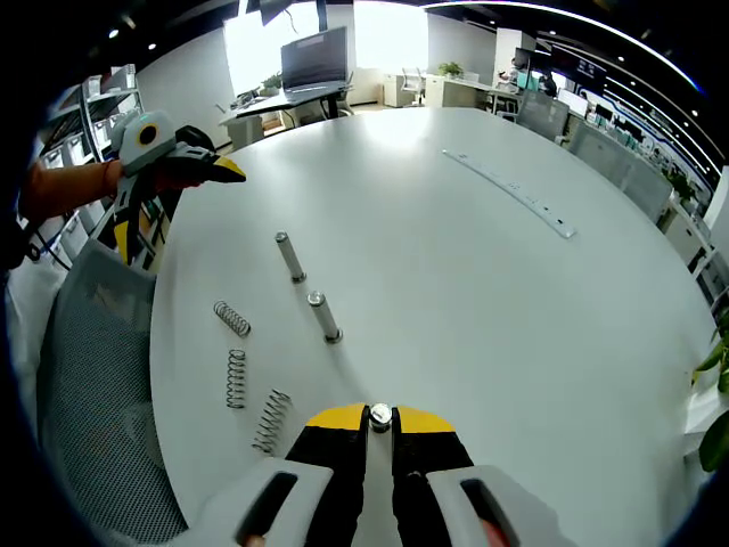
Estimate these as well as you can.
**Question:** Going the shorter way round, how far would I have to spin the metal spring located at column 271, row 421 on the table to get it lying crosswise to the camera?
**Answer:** 73 degrees.

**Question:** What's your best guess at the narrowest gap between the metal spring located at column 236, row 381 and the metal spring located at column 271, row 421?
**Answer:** 19mm.

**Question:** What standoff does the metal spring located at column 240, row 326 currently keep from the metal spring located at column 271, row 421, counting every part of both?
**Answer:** 63mm.

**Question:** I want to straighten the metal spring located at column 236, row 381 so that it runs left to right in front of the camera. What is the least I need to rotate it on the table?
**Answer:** 82 degrees.

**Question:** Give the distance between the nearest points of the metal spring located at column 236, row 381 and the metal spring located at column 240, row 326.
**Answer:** 13mm.

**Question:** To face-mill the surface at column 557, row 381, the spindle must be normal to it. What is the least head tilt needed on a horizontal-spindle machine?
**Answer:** 90 degrees.

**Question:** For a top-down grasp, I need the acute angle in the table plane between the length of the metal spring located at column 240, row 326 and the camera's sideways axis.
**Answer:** 32 degrees.

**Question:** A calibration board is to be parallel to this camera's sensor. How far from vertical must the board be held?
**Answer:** 50 degrees.

